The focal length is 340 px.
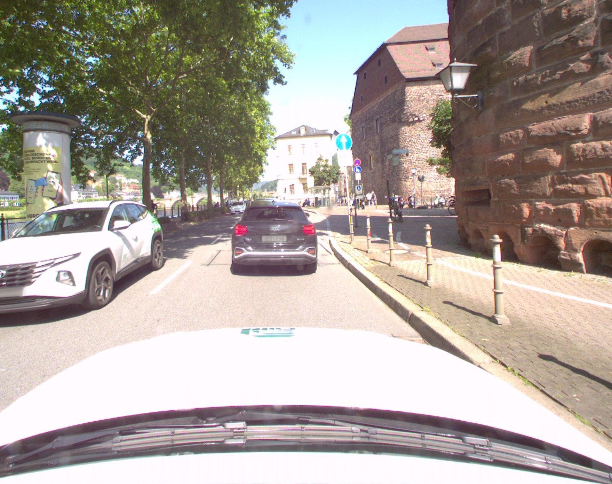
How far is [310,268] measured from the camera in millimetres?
6813

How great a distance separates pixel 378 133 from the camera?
4586 centimetres

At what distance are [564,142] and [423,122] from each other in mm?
36489

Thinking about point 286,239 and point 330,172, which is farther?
point 330,172

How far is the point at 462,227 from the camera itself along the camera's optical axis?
842 cm

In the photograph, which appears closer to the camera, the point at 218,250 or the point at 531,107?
the point at 531,107

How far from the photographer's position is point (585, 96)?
17.2 feet

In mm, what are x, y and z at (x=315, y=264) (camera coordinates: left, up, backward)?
(-122, -431, -6959)

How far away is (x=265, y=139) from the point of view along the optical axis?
39.0 m

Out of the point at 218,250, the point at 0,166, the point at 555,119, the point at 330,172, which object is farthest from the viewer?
the point at 330,172

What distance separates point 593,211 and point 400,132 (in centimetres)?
3788

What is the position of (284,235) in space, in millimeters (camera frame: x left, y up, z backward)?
(465, 134, -6532)

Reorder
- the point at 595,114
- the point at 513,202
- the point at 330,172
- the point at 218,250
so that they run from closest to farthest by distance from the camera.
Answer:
the point at 595,114 < the point at 513,202 < the point at 218,250 < the point at 330,172

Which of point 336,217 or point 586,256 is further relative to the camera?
point 336,217

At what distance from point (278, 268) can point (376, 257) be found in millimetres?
2130

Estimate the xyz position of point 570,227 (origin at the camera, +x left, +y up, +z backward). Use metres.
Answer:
(-3.96, 0.25, -5.72)

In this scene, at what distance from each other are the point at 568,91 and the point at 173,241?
12490 mm

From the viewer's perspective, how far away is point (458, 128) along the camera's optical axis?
304 inches

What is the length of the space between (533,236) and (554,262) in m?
0.55

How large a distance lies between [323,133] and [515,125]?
63.6m

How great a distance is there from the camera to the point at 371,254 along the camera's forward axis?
8.01 m

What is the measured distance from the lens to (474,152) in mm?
7186

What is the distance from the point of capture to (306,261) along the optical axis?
6.60m
